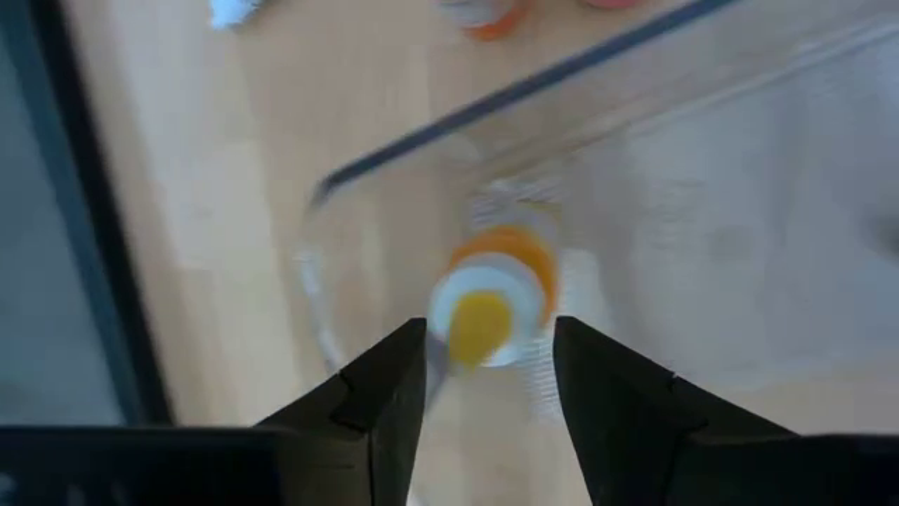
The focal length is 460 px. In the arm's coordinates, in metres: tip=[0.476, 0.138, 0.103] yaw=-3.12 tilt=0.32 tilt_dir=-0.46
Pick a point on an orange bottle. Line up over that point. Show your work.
Orange bottle: at (495, 293)
Where the gripper would land: (495, 337)
Error right in the image ≈ -0.001 m
Error up in the image ≈ 0.010 m
Image right, in the arm's axes = (cos(yaw), sin(yaw)) = (cos(-3.12), sin(-3.12)) = (-1.000, -0.022)
Image up, in the arm's axes = (-sin(yaw), cos(yaw)) = (0.022, -1.000)
Move = error right * image right + error up * image up = -0.001 * (-1.000, -0.022) + 0.010 * (0.022, -1.000) = (0.001, -0.010) m
New position = tip + move = (0.476, 0.138) + (0.001, -0.010) = (0.477, 0.128) m
Length of the move = sqrt(0.001^2 + (-0.010)^2) = 0.010 m
Already lined up (within 0.02 m)? 0.010 < 0.02, so yes
